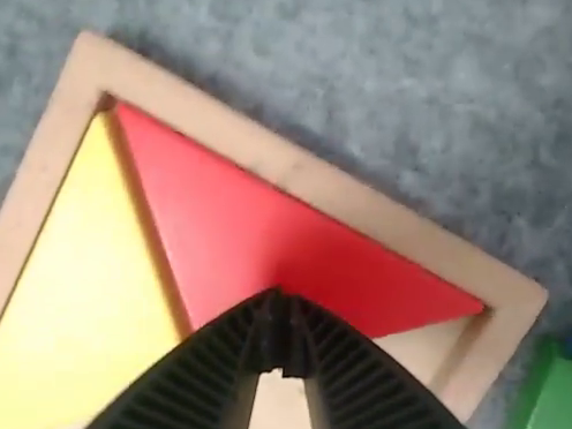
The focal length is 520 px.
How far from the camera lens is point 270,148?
116mm

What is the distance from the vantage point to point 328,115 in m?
0.121

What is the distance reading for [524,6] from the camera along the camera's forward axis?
112 mm

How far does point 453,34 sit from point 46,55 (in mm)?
93

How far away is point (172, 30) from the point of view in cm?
12.0

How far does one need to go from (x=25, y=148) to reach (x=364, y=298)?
8.8 centimetres

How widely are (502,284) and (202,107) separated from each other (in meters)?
0.078

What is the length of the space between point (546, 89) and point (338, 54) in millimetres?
47

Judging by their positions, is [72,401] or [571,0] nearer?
[571,0]

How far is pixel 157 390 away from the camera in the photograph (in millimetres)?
92

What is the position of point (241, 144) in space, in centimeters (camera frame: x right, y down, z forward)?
(-1.0, -1.5, 11.6)

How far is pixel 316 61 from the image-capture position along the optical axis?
11.9 cm

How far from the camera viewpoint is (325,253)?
11.9 cm

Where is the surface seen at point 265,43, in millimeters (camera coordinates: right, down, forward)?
(-5, -39, 119)

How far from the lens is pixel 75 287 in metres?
0.126

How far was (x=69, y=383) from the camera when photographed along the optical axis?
0.131m

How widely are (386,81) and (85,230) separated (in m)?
0.076

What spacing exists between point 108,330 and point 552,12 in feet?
0.405

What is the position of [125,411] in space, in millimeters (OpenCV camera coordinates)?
(-26, 32, 87)
